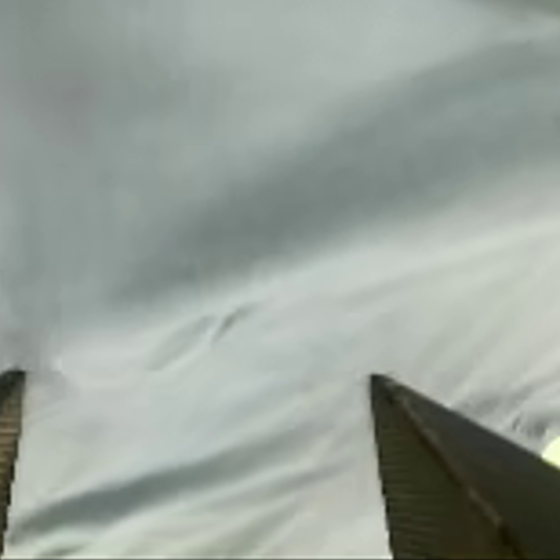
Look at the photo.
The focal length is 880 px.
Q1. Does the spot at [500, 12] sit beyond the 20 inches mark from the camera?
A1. No

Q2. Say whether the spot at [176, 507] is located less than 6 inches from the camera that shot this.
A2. No

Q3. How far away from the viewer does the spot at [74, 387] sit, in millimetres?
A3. 241 millimetres

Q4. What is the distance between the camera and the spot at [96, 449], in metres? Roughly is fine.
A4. 0.27 metres

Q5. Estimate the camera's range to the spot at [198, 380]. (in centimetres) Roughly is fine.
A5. 27 centimetres

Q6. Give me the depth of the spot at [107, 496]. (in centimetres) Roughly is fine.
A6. 30 centimetres

